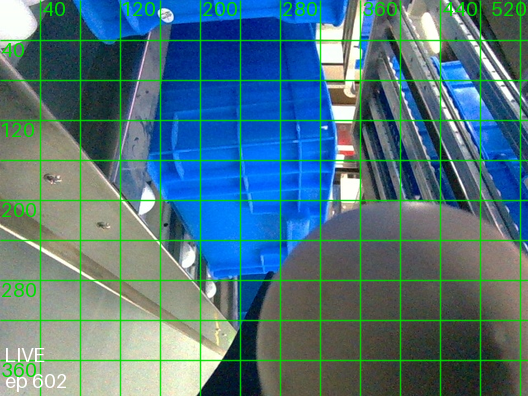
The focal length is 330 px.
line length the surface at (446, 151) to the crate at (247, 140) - 604 mm
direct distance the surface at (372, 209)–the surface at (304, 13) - 185 mm
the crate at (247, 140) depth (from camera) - 273 mm
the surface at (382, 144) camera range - 1046 mm
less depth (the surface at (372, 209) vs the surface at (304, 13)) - the surface at (372, 209)
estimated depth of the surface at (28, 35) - 168 mm
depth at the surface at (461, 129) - 666 mm
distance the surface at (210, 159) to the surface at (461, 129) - 588 mm
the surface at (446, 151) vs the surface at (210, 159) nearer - the surface at (210, 159)
